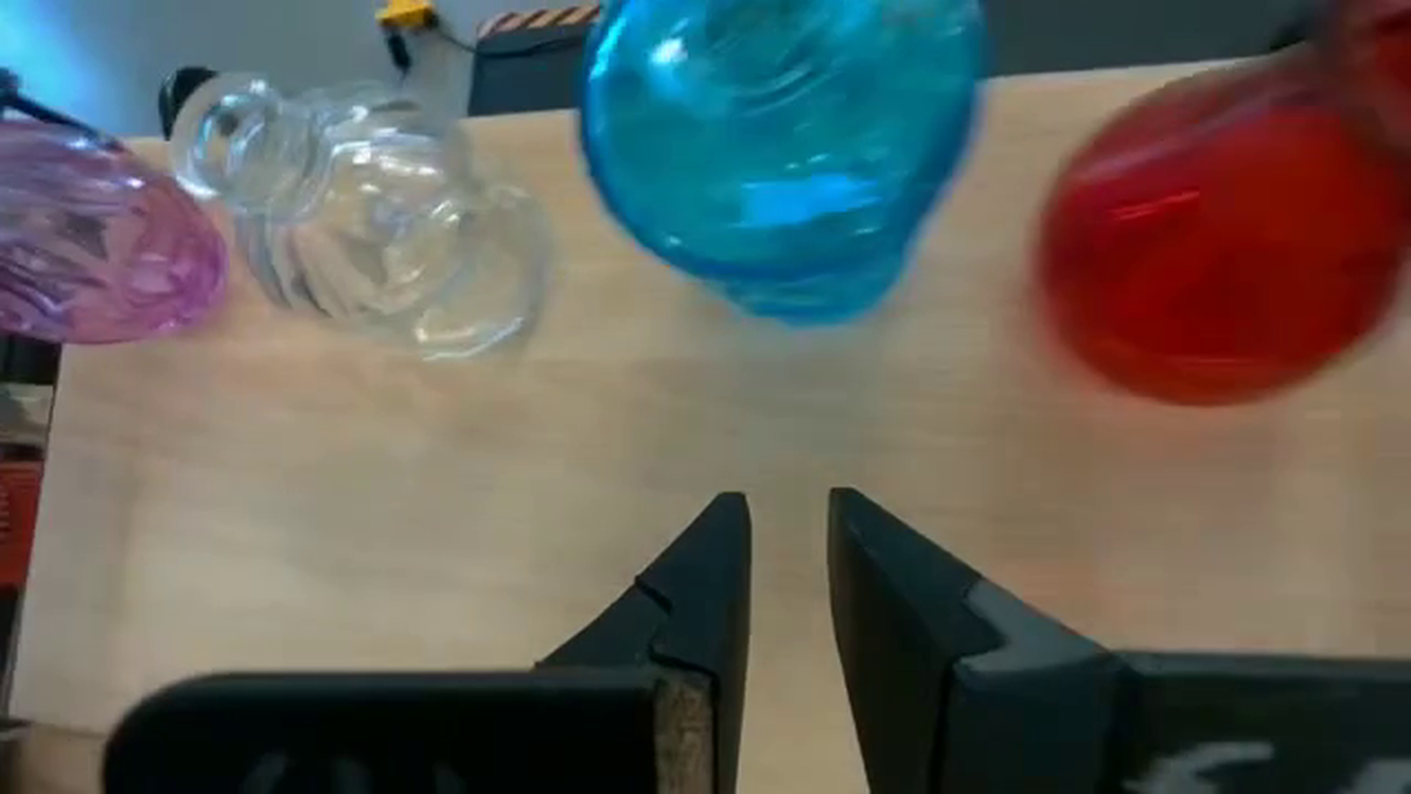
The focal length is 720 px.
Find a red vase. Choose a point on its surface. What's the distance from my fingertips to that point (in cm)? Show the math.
Where the fingertips would meet: at (789, 519), depth ≈ 10.9 cm
Red vase: at (1222, 234), depth ≈ 12.0 cm
Forward = object depth - fingertip depth = 12.0 - 10.9 = 1.1 cm
Right of the fingertips ≈ 7.5 cm
Down from the fingertips ≈ -4.6 cm
Distance = √(forward² + right² + down²) = √(1.1² + 7.5² + (-4.6)²) = 8.9 cm
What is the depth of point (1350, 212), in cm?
11.3
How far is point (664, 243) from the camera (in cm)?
12.4
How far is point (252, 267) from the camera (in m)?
0.17
